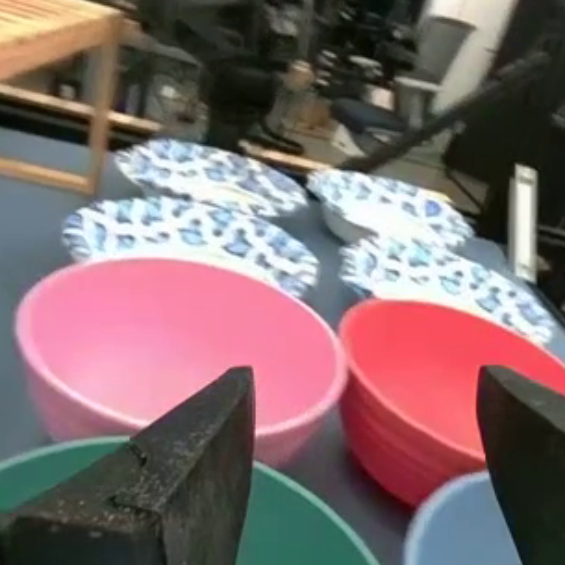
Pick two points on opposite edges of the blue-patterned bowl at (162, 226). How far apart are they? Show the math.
True span ≈ 18.5 cm
Edges: (66, 219), (317, 260)
Span in pixels = √((317 − 66)² + (260 − 219)²) = 254 px
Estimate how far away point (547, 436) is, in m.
0.080
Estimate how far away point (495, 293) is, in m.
0.544
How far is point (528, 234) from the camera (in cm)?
72.6
